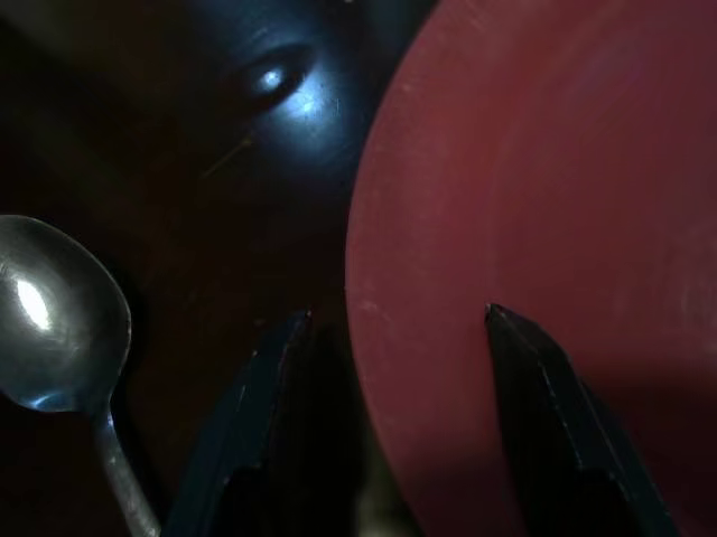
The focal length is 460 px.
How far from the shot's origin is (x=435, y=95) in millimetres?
111

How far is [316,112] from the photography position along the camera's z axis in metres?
0.159

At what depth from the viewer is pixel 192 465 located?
0.205 feet

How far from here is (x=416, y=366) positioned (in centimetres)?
9.4

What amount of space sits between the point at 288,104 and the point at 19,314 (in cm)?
10.5

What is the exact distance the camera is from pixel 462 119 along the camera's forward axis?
0.110 meters

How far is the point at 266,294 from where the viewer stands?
130 millimetres

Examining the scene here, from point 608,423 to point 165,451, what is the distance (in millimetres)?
100

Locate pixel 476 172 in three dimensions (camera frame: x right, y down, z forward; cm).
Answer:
(2.8, -2.2, 11.0)

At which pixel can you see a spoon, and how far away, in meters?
[57,324], 0.122 meters

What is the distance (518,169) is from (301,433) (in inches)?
3.05

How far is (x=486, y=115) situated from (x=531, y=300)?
46mm

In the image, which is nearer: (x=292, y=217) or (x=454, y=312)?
(x=454, y=312)

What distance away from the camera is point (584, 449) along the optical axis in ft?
0.211

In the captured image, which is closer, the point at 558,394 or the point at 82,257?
the point at 558,394

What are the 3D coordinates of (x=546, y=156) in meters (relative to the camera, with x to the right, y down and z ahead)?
(0.045, -0.027, 0.110)

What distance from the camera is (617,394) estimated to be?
0.297ft

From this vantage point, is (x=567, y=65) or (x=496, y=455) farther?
(x=567, y=65)
